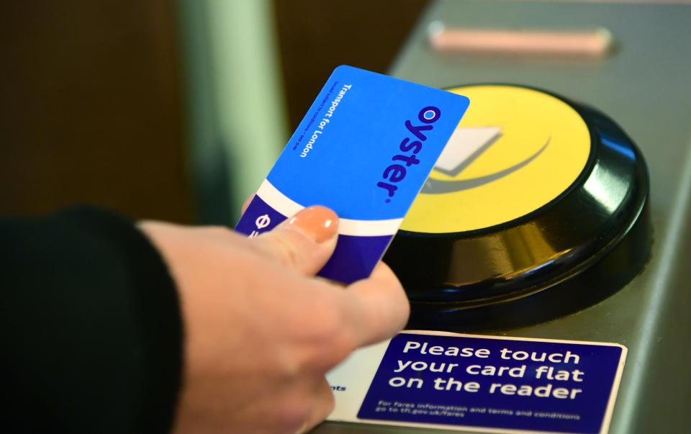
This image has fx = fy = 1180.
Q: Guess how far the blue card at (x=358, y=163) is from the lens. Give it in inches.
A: 17.1
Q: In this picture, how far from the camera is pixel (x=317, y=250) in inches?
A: 15.8
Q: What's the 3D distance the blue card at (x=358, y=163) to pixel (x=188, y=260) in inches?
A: 3.9
